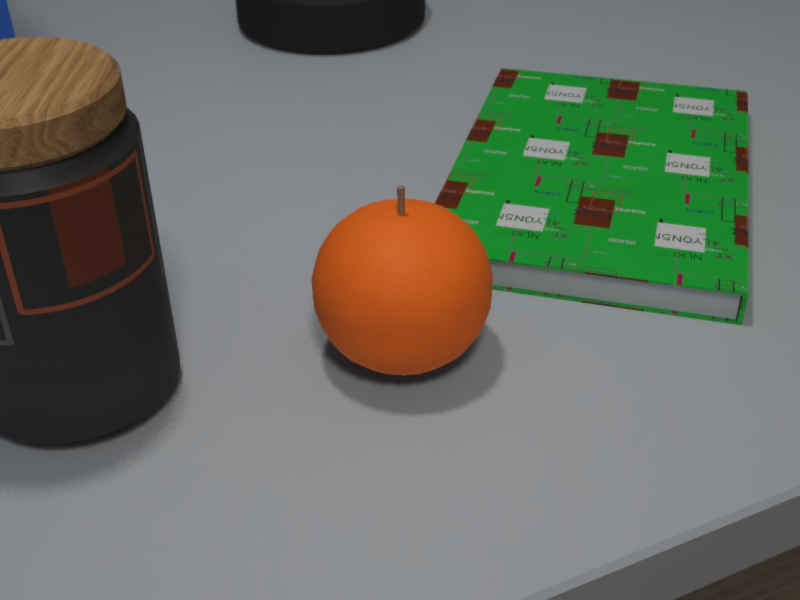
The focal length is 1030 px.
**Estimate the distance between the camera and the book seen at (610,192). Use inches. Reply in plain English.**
17.2 inches, roughly.

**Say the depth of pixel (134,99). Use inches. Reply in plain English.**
The camera is 21.8 inches from pixel (134,99).

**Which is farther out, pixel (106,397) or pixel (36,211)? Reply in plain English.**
Probably pixel (106,397).

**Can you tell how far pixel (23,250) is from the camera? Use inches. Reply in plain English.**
Estimated at 11.2 inches.

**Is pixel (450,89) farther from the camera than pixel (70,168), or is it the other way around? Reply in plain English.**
Pixel (450,89), I'd say.

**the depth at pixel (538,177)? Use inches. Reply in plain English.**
The depth is 17.6 inches.

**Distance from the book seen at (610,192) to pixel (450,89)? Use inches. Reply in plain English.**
Roughly 6.1 inches.

